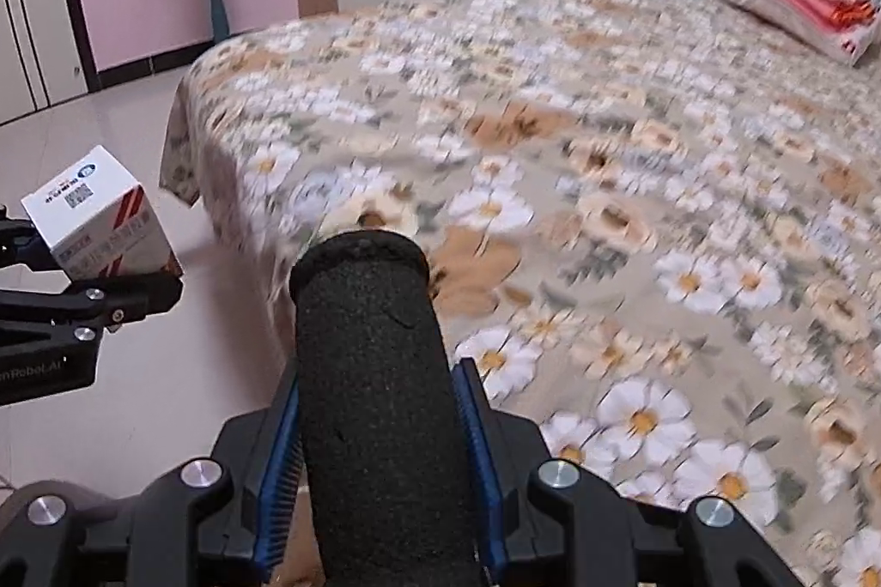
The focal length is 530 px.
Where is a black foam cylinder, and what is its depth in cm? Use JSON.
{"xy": [386, 460], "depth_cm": 8.9}
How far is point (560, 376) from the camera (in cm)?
34.3
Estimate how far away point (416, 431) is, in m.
0.093
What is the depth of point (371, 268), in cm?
11.7
